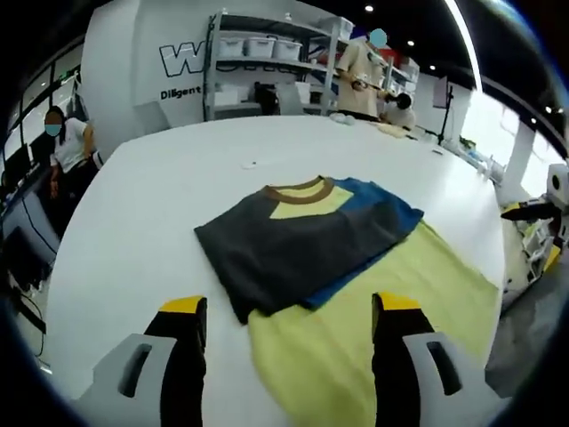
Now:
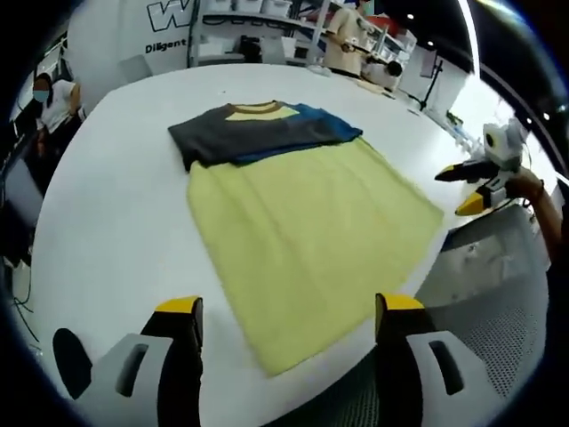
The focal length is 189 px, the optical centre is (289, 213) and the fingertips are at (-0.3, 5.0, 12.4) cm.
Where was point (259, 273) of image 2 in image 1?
out of view
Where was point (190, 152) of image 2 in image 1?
[243, 298]
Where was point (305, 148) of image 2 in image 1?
[377, 259]
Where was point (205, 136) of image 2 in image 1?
[253, 257]
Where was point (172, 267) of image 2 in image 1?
out of view
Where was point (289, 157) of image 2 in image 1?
[363, 280]
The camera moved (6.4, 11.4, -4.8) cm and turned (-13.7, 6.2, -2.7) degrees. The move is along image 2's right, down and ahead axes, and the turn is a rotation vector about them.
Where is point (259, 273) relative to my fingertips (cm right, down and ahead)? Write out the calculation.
Match in image 1: out of view, so can't triangulate
Depth ≈ 15.8 cm
Right of the camera ≈ -2.6 cm
Down from the camera ≈ 5.2 cm
From the fingertips = (right, down, depth) - fingertips = (-2.6, 5.2, 15.8) - (-0.3, 5.0, 12.4) = (-2.3, 0.2, 3.4) cm
Between the fingers? no
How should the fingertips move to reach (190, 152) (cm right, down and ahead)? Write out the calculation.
Match in image 1: (243, 298)
Lens distortion: too large to triangulate
Depth ≈ 22.2 cm
Right of the camera ≈ -13.3 cm
Down from the camera ≈ -8.3 cm
From the fingertips = (right, down, depth) - fingertips = (-13.3, -8.3, 22.2) - (-0.3, 5.0, 12.4) = (-13.0, -13.3, 9.8) cm
Between the fingers? no
